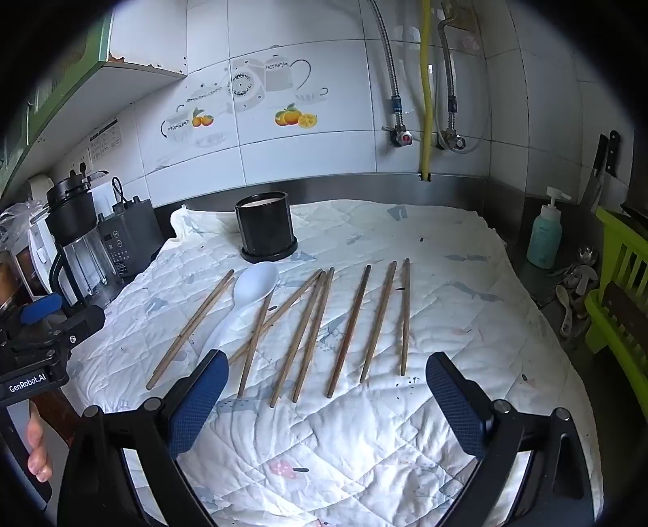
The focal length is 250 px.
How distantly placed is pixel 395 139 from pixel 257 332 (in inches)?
20.38

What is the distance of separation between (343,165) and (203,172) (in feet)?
1.22

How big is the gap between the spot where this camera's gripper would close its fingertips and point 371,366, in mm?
129

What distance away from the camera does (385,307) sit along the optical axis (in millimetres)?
308

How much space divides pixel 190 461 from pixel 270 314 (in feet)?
0.71

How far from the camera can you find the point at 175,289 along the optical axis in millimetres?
405

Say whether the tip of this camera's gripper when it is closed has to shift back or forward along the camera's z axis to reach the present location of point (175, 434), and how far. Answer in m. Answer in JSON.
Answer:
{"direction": "back", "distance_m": 0.073}

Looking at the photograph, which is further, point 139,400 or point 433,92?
point 433,92

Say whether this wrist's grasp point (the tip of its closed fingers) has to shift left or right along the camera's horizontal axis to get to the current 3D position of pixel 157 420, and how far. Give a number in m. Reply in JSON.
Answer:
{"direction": "left", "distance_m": 0.054}

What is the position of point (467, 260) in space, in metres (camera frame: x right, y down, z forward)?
(0.254, -0.036, 0.393)

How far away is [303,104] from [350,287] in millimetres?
450

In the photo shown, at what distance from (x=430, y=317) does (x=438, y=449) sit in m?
0.17

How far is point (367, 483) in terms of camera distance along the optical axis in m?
0.16

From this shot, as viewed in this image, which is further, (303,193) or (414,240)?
(303,193)

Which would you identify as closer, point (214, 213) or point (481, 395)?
point (481, 395)

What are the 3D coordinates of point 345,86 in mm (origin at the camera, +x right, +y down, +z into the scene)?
(47, -454, 451)

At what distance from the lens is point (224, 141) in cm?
52.4

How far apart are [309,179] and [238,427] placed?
1.734 ft

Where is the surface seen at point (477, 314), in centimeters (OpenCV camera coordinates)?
(19.9, 4.5, 28.1)

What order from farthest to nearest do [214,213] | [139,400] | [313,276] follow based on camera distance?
1. [214,213]
2. [313,276]
3. [139,400]

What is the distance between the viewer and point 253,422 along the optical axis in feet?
0.65

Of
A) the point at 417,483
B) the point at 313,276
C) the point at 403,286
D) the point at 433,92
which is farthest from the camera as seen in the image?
the point at 433,92

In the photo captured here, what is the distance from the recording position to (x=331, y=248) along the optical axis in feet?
1.58

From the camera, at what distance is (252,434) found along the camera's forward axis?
7.41 inches

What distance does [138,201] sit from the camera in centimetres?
49.4

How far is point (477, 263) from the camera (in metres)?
0.38

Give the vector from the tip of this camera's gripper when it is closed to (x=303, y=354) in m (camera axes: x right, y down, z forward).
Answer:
(-0.025, 0.044, 0.134)
